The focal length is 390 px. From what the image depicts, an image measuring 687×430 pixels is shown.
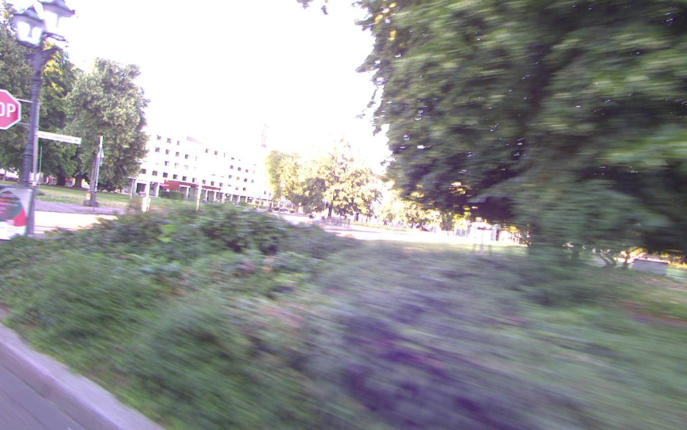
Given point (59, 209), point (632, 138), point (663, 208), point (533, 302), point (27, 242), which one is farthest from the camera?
point (59, 209)

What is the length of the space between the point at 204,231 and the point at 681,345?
5.71 meters

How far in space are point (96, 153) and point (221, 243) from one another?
2440 cm

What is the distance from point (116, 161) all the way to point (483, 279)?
2789 cm

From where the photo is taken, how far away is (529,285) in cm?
384

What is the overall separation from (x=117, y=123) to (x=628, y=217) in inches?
1079

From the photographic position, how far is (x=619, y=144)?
3949mm

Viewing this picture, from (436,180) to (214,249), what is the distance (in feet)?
14.5

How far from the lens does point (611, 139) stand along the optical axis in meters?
4.12

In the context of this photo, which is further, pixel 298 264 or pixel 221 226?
pixel 221 226

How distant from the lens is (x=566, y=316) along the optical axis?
3266mm

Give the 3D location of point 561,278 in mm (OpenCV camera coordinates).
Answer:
(2105, 587, 3692)

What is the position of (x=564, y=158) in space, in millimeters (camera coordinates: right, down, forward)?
(2714, -668, 4718)

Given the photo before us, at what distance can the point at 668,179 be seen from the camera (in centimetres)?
445

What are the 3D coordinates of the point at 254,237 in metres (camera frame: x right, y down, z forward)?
(-1.44, 0.35, 6.38)

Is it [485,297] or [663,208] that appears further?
[663,208]

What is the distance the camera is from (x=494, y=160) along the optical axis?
22.3 ft

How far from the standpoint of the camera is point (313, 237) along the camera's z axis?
648 centimetres

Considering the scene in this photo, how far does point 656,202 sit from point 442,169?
3607mm

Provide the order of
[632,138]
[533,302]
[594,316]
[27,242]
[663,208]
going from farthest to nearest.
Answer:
[27,242]
[663,208]
[632,138]
[533,302]
[594,316]

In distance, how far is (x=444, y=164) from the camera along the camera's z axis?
743cm

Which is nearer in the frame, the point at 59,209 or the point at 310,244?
the point at 310,244

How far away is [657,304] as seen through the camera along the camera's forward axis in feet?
27.4
